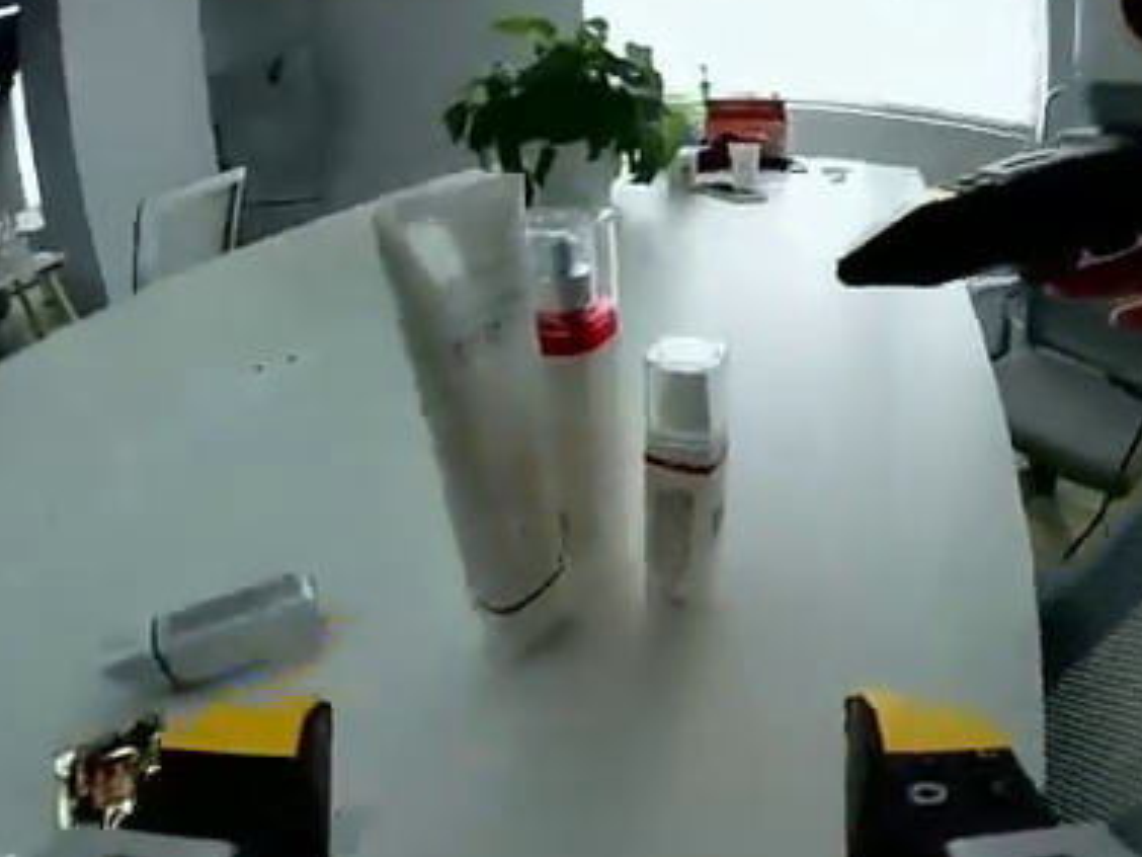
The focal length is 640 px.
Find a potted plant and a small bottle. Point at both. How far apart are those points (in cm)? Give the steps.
Potted plant: at (584, 110), depth: about 88.5 cm
Small bottle: at (684, 460), depth: about 23.5 cm
Offset in the image plane: about 47.2 cm
Depth offset = 88.5 - 23.5 = 65.0 cm
Straight-line distance = sqrt(offset in the image plane^2 + depth offset^2) = sqrt(47.2^2 + 65.0^2) = 80.3 cm
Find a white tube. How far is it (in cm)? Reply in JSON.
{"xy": [447, 235], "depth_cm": 17.9}
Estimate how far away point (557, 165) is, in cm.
95.1
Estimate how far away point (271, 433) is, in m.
0.439
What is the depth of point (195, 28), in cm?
211.8
